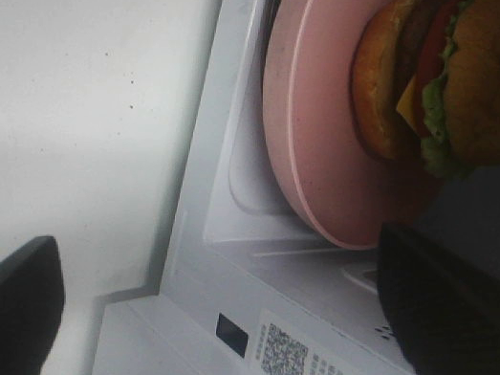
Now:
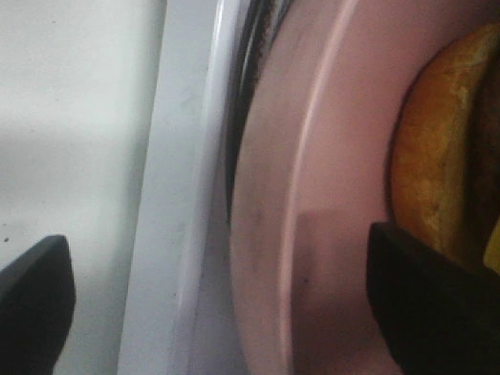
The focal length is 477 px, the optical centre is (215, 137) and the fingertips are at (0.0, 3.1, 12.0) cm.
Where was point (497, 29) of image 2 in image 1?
out of view
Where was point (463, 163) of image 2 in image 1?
[392, 62]
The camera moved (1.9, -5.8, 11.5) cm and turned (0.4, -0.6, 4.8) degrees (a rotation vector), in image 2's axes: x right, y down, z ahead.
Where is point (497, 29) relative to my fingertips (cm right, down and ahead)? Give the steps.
Match in image 1: out of view, so can't triangulate
Depth by eye ≈ 16.9 cm
Right of the camera = (x - centre x) × depth / focal length = (497 - 215) × 16.9 / 477 = 10.0 cm
Down from the camera = (y - centre y) × depth / focal length = (29 - 137) × 16.9 / 477 = -3.8 cm
Offset = (right, down, depth) - fingertips = (10.0, -3.8, 16.9) - (0.0, 3.1, 12.0) = (10.0, -6.9, 4.9) cm
If I closed now, would that point be between the fingertips? no
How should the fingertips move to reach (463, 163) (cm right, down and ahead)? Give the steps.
Match in image 1: (392, 62)
Lens distortion: small
With the camera's turn undone = (392, 62) rotated by (-0.4, 0.6, -4.8) degrees = (391, 50)
Shift in y = 50 - 163 = -113 px
Pixels from centre = 50 - 137 = -87 px
Depth = (focal length × move down - pixels from centre × move ahead) / shift = (477 × (-5.8) - (-87) × 11.5) / (-113) = (-2766.6 - (-1000.5)) / (-113) = -1766.1 / (-113) = 15.6 cm
Right of the camera = (x - centre x) × depth / focal length = (463 - 215) × 15.6 / 477 = 8.1 cm
Down from the camera = (y - centre y) × depth / focal length = (163 - 137) × 15.6 / 477 = 0.9 cm
Offset = (right, down, depth) - fingertips = (8.1, 0.9, 15.6) - (0.0, 3.1, 12.0) = (8.1, -2.2, 3.6) cm
If I closed now, would that point be between the fingertips? no
